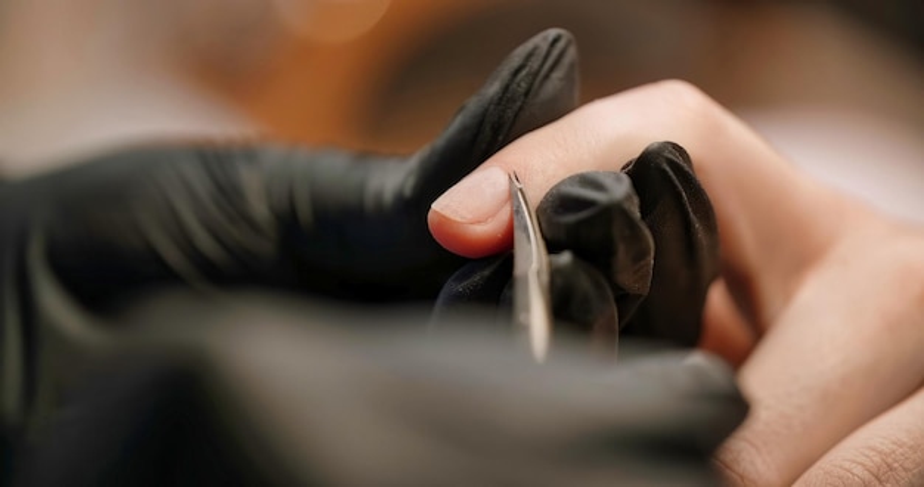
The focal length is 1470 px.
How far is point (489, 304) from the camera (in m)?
0.271
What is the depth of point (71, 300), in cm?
37.6
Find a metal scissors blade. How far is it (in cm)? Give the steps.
Location: (530, 275)
Endpoints: (515, 173), (540, 360)
Span in the image = sqrt((540 - 515)^2 + (360 - 173)^2) = 189 px
Real span: about 3.2 cm
Depth = focal length * real span / span in the image = 1470 * 3.2 / 189 = 24.9 cm
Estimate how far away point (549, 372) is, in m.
0.232
